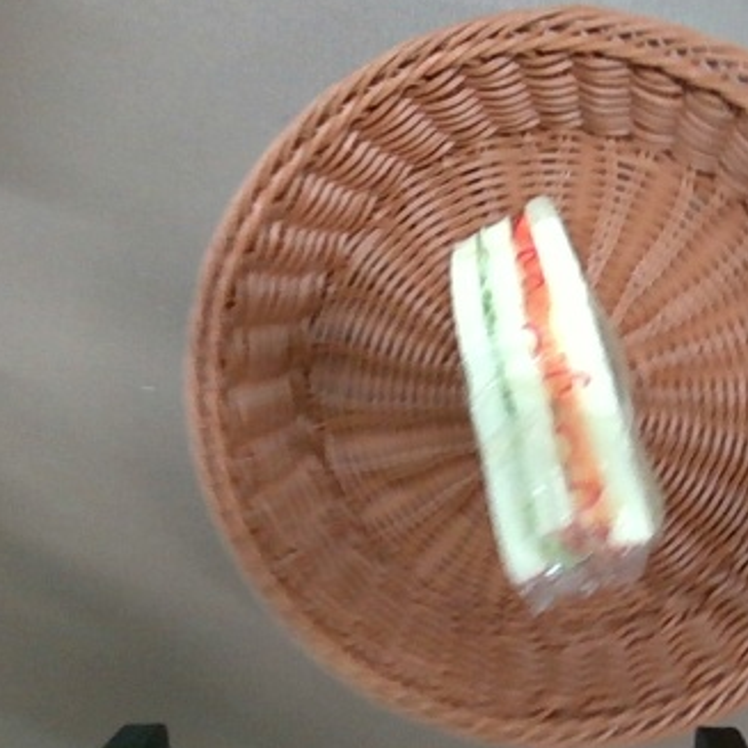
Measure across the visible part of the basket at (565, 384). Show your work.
True span ≈ 29.0 cm
Edge pixels: (565, 8), (565, 746)
Apparent span = 746 - 8 = 738 px
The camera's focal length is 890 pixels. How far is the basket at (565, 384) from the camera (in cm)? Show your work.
Depth = focal length · true span / apparent span = 890 · 29.0 / 738 = 35.0 cm
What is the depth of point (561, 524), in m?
0.281
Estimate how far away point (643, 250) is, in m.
0.363
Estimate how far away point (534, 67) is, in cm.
32.2
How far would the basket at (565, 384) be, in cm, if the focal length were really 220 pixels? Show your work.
Depth = focal length · true span / apparent span = 220 · 29.0 / 738 = 8.6 cm
